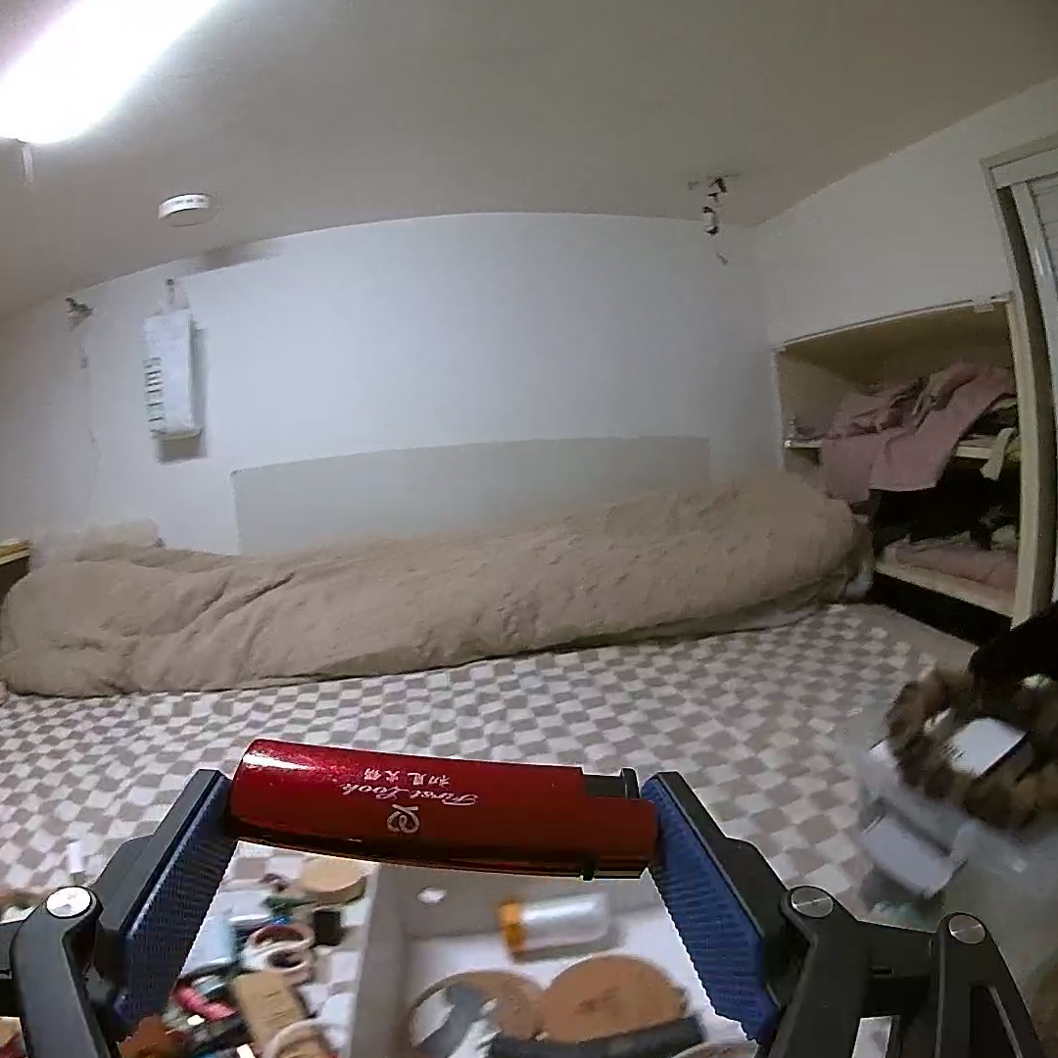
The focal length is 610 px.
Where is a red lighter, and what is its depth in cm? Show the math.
Position in the image: (424, 807)
Edge pixels: (438, 868), (448, 758)
Apparent span = √((448 - 438)² + (868 - 758)²) = 110 px
Real span ≈ 2.0 cm
Depth = focal length · real span / apparent span = 610 · 2.0 / 110 = 11.1 cm
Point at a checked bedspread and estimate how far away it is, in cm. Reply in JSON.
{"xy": [533, 717], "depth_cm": 85.5}
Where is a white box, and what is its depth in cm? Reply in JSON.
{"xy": [371, 935], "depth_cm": 34.6}
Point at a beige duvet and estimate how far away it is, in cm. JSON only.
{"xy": [435, 590], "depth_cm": 111.4}
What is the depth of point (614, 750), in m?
0.728
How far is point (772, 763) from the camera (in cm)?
62.8
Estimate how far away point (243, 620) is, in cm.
112.4
